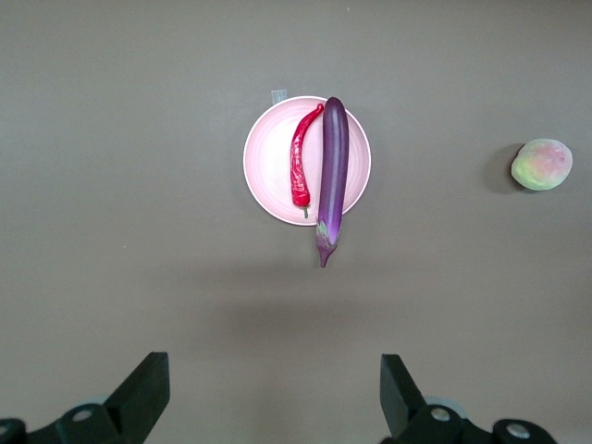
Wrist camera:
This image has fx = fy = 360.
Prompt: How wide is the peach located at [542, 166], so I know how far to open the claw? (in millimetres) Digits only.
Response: 76

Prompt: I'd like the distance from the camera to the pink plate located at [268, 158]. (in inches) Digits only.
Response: 22.1

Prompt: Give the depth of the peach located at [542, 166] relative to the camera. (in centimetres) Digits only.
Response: 52.6

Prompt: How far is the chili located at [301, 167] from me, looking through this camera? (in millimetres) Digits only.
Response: 551

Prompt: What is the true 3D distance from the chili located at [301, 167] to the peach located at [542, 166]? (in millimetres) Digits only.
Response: 358

